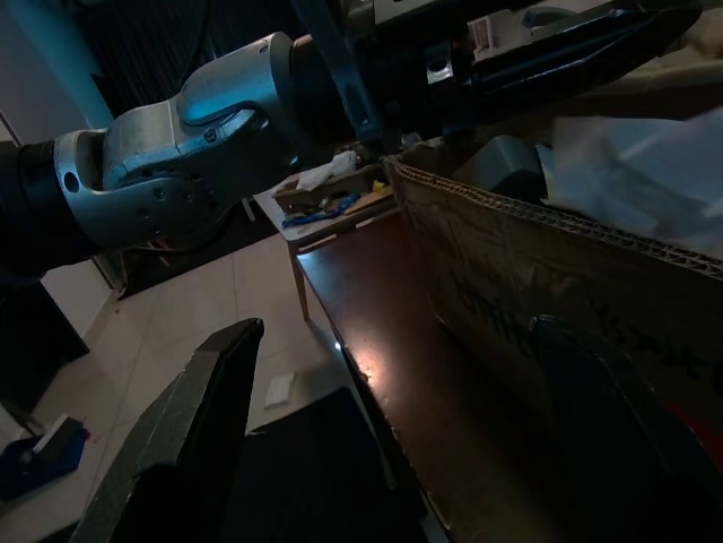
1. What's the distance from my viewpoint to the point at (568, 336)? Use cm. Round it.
9
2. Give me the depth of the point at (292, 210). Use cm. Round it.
85
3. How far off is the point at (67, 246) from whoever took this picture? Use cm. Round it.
22
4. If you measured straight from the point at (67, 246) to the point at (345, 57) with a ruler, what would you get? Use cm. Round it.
17
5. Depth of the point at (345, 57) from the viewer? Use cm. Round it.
14
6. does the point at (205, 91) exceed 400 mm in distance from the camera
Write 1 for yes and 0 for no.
0
